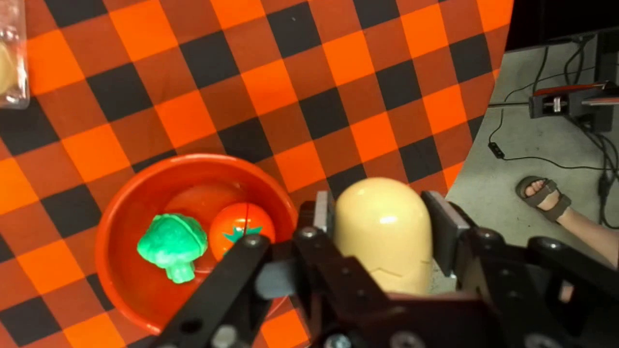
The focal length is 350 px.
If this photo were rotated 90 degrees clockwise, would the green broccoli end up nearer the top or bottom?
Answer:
Top.
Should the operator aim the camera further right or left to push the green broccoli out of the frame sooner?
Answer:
Right.
